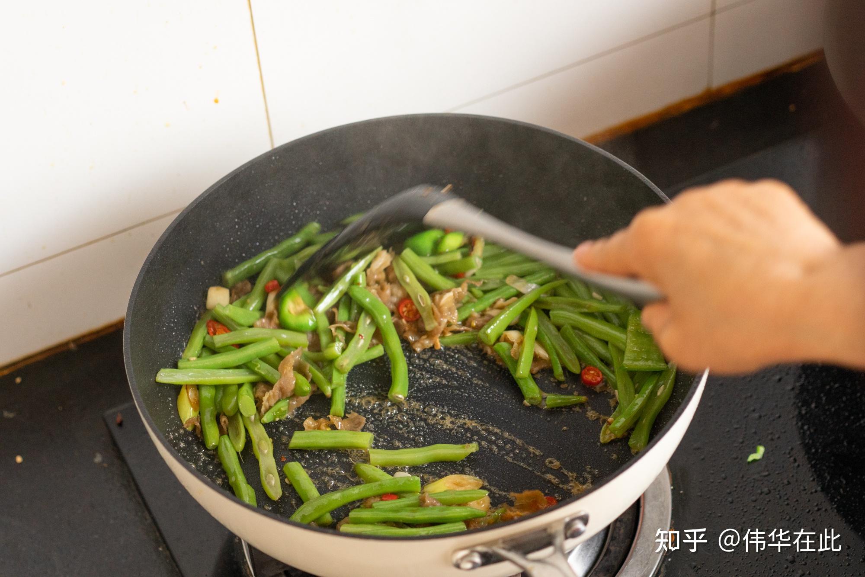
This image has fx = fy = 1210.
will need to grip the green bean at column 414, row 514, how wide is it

I'd estimate 0.3 inches.

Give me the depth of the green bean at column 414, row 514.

About 23.6 inches.

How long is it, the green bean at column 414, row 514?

2.7 inches or so.

